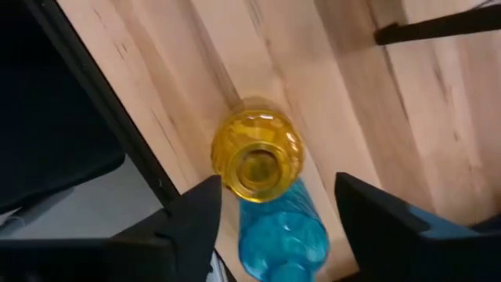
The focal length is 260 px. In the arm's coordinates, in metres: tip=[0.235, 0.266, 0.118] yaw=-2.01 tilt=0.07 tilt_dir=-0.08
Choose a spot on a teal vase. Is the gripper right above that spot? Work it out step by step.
Teal vase: at (283, 230)
Spot straight below the gripper: (275, 158)
Error right in the image ≈ 0.007 m
Error up in the image ≈ -0.048 m
Image right, in the arm's axes = (cos(yaw), sin(yaw)) = (cos(-2.01), sin(-2.01)) = (-0.425, -0.905)
Image up, in the arm's axes = (-sin(yaw), cos(yaw)) = (0.905, -0.425)
Move = error right × image right + error up × image up = 0.007 × (-0.425, -0.905) + (-0.048) × (0.905, -0.425) = (-0.046, 0.014) m
New position = tip + move = (0.235, 0.266) + (-0.046, 0.014) = (0.189, 0.280) m
Length of the move = √((-0.046)² + 0.014²) = 0.048 m
Lined up (within 0.02 m)? 0.048 ≥ 0.02, so no
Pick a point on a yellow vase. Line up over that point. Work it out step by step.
Yellow vase: at (257, 160)
Spot straight below the gripper: (275, 158)
Error right in the image ≈ -0.009 m
Error up in the image ≈ -0.001 m
Image right, in the arm's axes = (cos(yaw), sin(yaw)) = (cos(-2.01), sin(-2.01)) = (-0.425, -0.905)
Image up, in the arm's axes = (-sin(yaw), cos(yaw)) = (0.905, -0.425)
Move = error right × image right + error up × image up = -0.009 × (-0.425, -0.905) + (-0.001) × (0.905, -0.425) = (0.003, 0.009) m
New position = tip + move = (0.235, 0.266) + (0.003, 0.009) = (0.238, 0.275) m
Length of the move = √(0.003² + 0.009²) = 0.009 m
Lined up already (within 0.02 m)? 0.009 < 0.02, so yes
